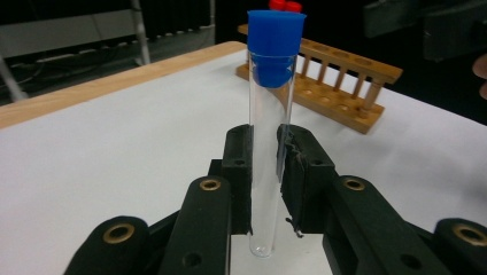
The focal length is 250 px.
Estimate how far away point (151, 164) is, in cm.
27.1
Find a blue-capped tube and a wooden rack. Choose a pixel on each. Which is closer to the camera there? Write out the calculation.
Blue-capped tube: pixel (275, 25), depth ≈ 5.7 cm
Wooden rack: pixel (354, 111), depth ≈ 35.6 cm
Depths: 5.7 < 35.6
Answer: blue-capped tube
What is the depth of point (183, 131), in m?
0.319
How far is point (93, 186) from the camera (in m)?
0.244
